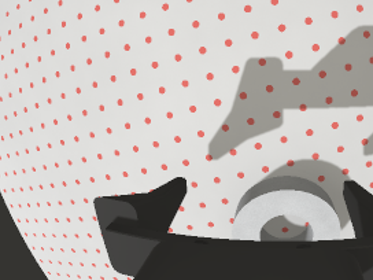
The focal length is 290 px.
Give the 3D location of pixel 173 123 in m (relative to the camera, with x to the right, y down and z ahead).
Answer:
(-0.008, -0.010, 0.182)

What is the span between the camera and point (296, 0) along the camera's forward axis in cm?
13.9

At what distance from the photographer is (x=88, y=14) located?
179 mm

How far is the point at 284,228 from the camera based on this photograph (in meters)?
0.184

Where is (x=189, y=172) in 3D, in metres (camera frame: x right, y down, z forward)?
(0.002, 0.020, 0.189)

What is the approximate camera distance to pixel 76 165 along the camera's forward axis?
21.7 centimetres

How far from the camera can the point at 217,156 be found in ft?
0.591

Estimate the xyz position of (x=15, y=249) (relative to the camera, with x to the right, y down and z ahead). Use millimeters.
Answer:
(-1200, 775, 1728)

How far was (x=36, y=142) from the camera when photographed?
22.5cm

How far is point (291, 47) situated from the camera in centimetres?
14.7

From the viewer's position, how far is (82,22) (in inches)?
7.15

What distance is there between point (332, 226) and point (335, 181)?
0.029m

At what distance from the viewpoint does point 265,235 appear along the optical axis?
0.599 feet
